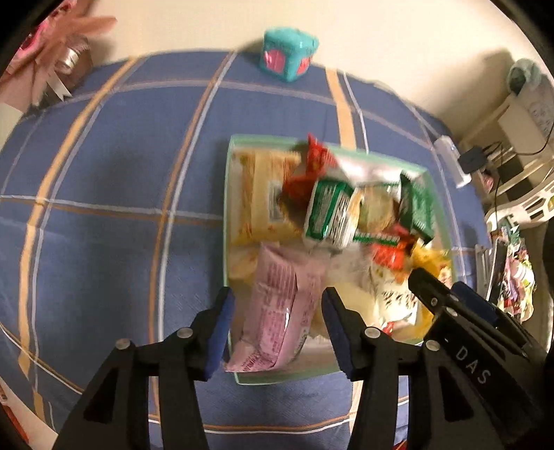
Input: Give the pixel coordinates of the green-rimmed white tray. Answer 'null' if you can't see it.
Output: x=229, y=193
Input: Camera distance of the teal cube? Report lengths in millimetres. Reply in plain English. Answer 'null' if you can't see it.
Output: Looking through the camera, the teal cube is about 272 millimeters away.
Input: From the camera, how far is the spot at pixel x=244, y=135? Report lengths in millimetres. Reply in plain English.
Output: From where the picture was taken, the spot at pixel x=244, y=135 is about 251 millimeters away.
